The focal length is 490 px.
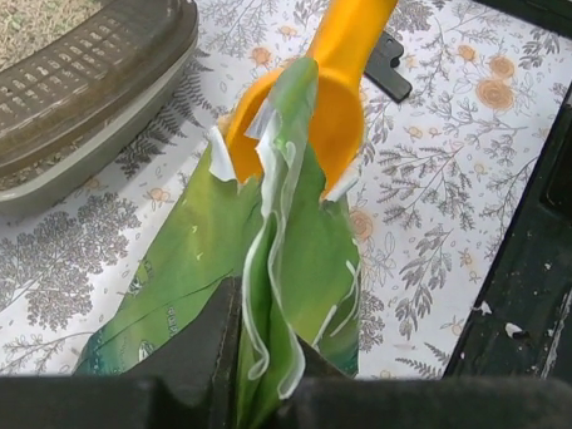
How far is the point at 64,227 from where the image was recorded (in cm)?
38.0

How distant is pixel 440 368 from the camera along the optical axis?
384 millimetres

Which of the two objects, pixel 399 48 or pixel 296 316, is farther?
pixel 399 48

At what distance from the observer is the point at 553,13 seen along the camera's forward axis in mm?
558

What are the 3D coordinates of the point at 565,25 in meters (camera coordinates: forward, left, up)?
(0.565, -0.304, 0.206)

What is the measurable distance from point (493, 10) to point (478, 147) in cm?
19.6

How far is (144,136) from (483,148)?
31.9 cm

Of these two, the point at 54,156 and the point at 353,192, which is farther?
the point at 353,192

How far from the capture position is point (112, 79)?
0.35 m

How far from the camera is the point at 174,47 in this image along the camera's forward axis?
0.39 metres

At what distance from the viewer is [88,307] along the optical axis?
0.36 metres

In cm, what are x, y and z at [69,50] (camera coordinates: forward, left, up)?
(36.0, 16.2, 12.3)

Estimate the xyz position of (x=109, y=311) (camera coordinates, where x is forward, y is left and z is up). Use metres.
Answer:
(0.357, 0.132, -0.073)

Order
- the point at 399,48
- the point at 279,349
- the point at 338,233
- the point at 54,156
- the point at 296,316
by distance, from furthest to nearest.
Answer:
the point at 399,48 → the point at 54,156 → the point at 338,233 → the point at 296,316 → the point at 279,349

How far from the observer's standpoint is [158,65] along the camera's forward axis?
14.79 inches

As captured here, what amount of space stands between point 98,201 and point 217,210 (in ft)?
0.77

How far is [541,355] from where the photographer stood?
1.327 ft

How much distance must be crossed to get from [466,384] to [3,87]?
1.257 feet

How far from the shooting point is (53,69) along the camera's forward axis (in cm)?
34.8

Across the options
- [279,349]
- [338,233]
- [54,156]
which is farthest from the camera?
[54,156]

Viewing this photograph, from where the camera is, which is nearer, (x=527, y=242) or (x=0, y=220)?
(x=0, y=220)

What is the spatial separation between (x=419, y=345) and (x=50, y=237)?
0.991ft

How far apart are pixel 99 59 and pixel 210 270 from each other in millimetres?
241
